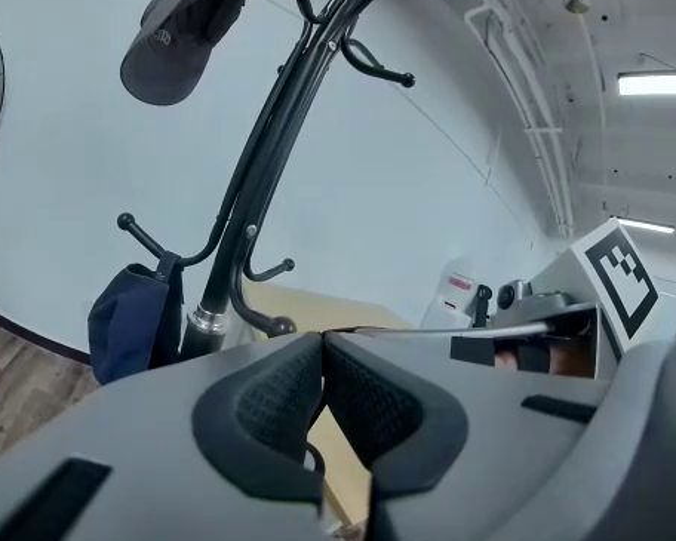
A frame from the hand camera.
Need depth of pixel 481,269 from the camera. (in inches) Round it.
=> 91 in.
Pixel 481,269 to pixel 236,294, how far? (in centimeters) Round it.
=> 267 cm.
